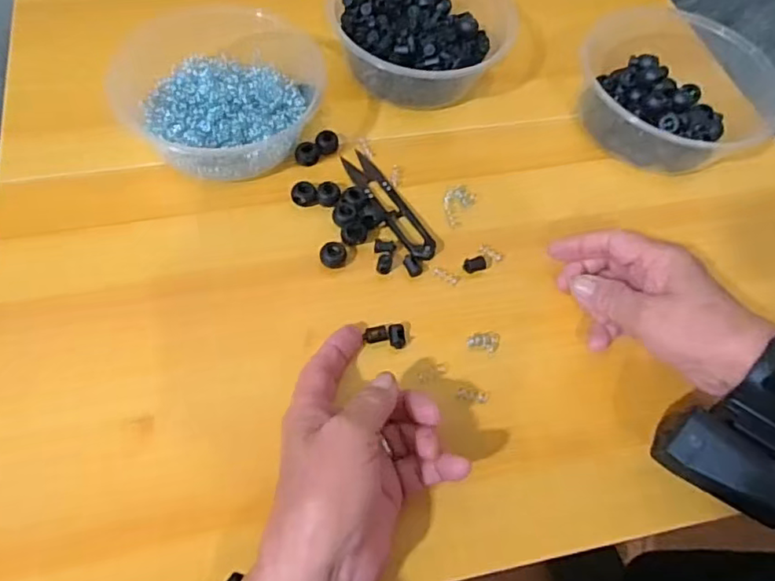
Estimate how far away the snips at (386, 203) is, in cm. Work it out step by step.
Edge pixels: (343, 156), (427, 260)
Real size ~ 9.4 cm
Size in the image = sqrt((427 - 343)**2 + (260 - 156)**2) = 134 px
Focal length ~ 590 px
Distance = focal length * real size / size in the image = 590 * 9.4 / 134 = 41.4 cm
